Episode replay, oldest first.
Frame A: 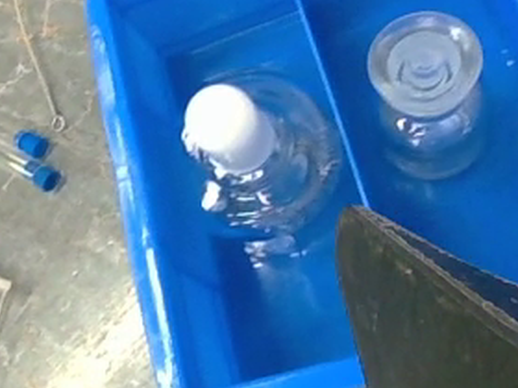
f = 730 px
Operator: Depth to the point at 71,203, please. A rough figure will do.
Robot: around 39 cm
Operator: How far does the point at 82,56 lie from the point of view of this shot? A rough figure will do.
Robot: around 41 cm
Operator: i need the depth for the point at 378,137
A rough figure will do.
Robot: around 36 cm
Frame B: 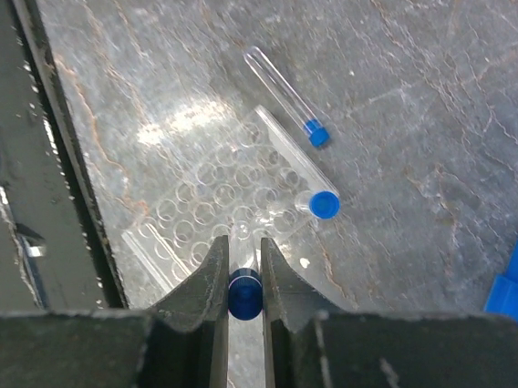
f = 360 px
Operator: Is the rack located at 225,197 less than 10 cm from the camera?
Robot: no
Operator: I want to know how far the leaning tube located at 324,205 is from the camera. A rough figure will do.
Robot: around 16 cm
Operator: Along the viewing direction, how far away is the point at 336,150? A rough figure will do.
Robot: around 25 cm
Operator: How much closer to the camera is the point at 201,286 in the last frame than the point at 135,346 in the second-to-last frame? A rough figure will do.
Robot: 28 cm
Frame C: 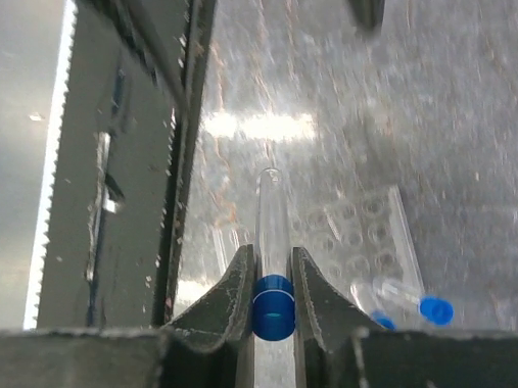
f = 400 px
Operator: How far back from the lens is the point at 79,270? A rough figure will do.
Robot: around 35 cm
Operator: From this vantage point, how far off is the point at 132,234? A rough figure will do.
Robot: around 35 cm
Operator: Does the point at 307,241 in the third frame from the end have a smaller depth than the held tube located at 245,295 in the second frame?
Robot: no
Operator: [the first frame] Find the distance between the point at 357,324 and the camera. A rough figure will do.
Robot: around 14 cm
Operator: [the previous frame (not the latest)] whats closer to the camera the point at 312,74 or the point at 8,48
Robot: the point at 312,74
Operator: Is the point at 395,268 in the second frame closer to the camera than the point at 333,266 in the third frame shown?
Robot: yes
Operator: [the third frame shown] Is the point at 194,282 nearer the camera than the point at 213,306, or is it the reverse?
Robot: the point at 213,306
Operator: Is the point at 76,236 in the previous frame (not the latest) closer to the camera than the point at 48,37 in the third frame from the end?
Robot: yes
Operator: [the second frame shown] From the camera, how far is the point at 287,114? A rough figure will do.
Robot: around 25 cm
